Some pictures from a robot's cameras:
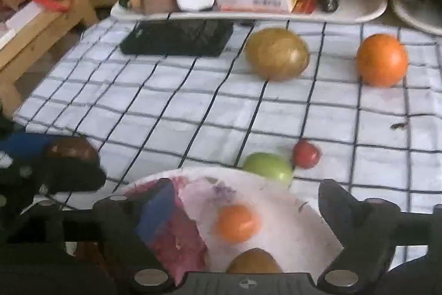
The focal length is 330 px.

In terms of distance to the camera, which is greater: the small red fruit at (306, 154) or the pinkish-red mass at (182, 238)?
the small red fruit
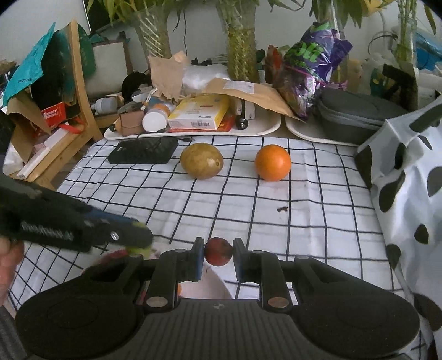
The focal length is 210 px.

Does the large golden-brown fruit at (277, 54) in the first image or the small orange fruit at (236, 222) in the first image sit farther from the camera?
the large golden-brown fruit
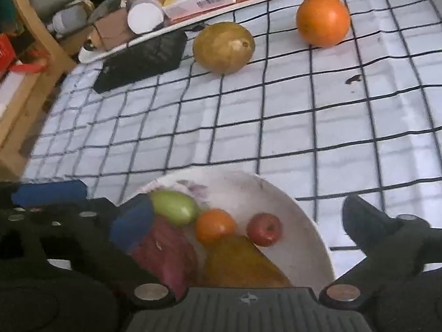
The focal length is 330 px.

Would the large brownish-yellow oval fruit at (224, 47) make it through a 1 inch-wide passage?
no
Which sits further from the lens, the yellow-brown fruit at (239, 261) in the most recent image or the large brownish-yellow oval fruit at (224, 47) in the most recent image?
the large brownish-yellow oval fruit
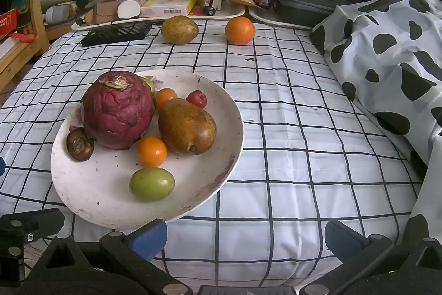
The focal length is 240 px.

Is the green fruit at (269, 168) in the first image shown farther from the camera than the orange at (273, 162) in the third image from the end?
no
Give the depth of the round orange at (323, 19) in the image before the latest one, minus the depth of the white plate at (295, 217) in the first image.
3.4 inches
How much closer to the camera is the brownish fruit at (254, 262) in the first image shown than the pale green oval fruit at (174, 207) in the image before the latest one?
2.2 inches
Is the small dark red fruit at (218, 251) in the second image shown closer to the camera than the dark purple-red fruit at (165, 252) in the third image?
yes
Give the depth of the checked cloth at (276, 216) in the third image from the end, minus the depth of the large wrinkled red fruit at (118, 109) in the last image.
2.6 inches
